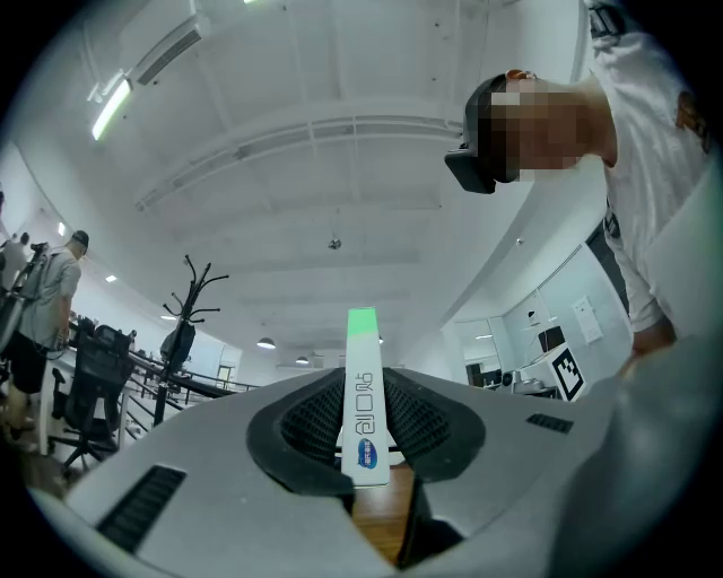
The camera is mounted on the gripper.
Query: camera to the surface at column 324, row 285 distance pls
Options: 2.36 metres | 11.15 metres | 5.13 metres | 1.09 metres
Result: 5.13 metres
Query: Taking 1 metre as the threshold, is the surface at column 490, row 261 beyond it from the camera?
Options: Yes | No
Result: Yes
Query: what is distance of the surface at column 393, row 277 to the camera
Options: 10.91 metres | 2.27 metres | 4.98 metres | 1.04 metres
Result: 4.98 metres
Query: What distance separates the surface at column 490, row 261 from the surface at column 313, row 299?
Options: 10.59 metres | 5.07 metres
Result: 5.07 metres
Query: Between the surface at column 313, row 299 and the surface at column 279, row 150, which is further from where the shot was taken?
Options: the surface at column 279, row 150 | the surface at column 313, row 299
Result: the surface at column 313, row 299
